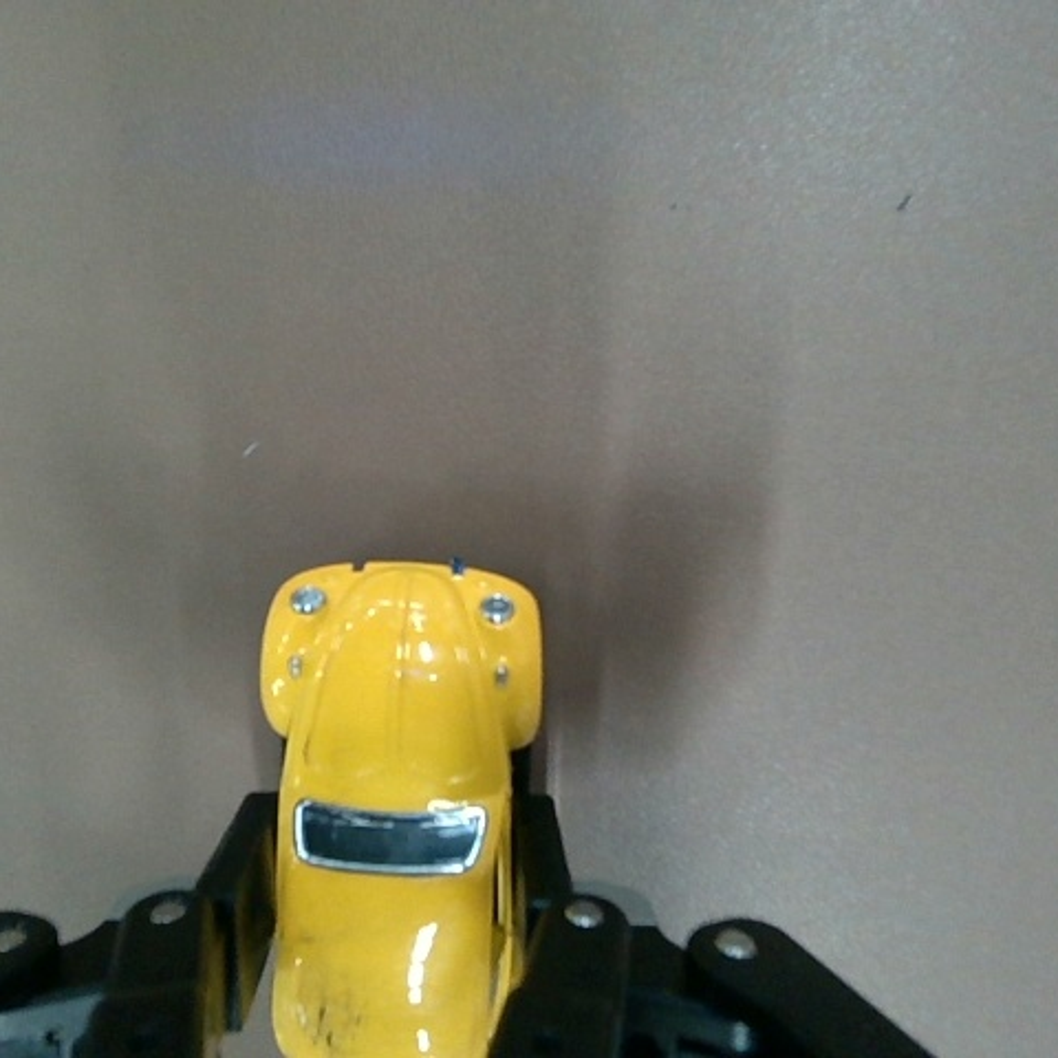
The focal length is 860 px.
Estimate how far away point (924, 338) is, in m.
0.14
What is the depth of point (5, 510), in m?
0.17
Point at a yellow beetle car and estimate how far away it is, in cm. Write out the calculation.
Location: (402, 666)
Edges: (281, 810), (510, 810)
Size in the image = 510 - 281 = 229 px
Real size ≈ 3.5 cm
Distance from the camera = focal length · real size / size in the image = 860 · 3.5 / 229 = 13.1 cm
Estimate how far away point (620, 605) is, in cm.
15.3
